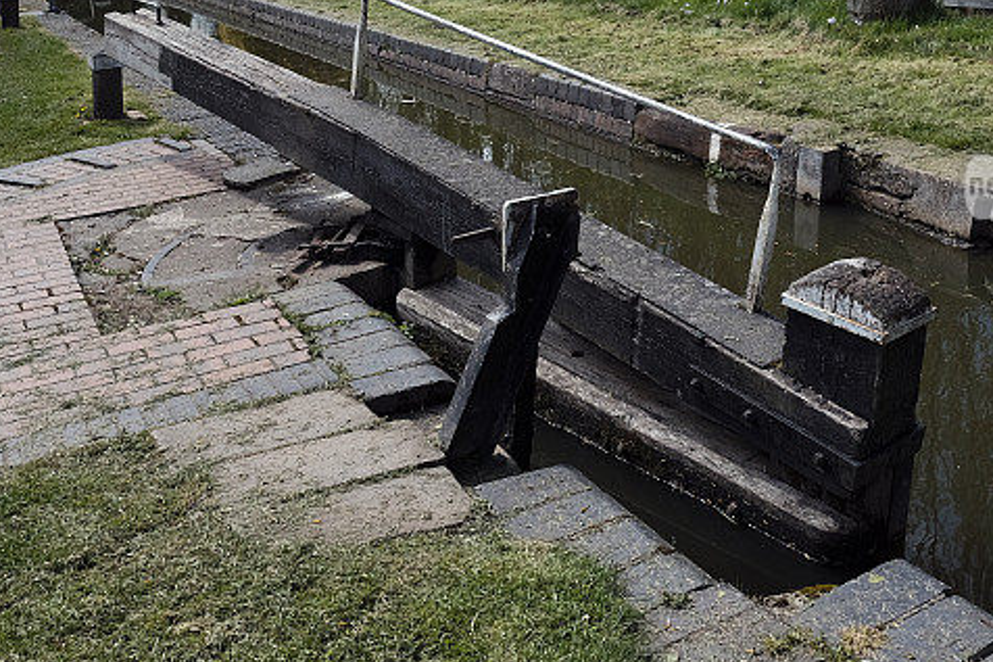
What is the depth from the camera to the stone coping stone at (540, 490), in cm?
260.0
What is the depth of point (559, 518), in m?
2.47
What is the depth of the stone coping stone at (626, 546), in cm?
235.9
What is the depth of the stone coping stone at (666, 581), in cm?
222.1
